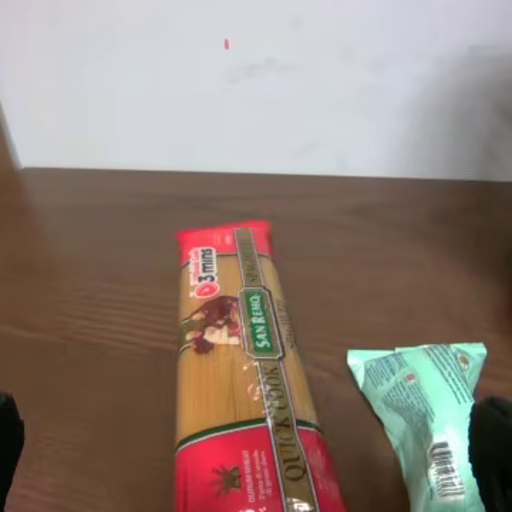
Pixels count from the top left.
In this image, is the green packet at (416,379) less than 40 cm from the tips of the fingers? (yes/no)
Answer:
Yes
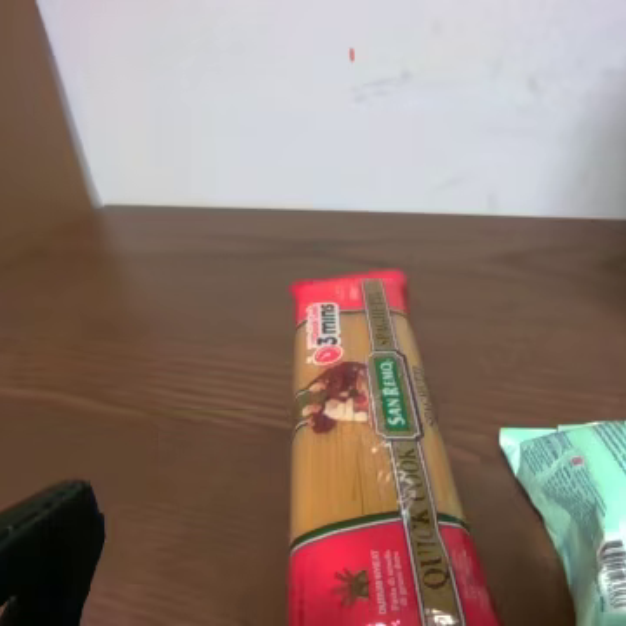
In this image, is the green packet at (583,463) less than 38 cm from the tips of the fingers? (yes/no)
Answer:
Yes
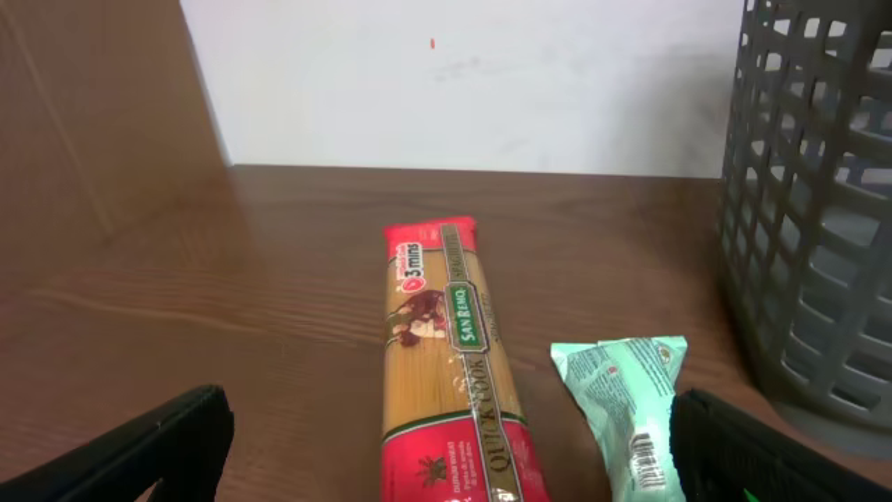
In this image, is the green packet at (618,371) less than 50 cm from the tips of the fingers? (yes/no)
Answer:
Yes
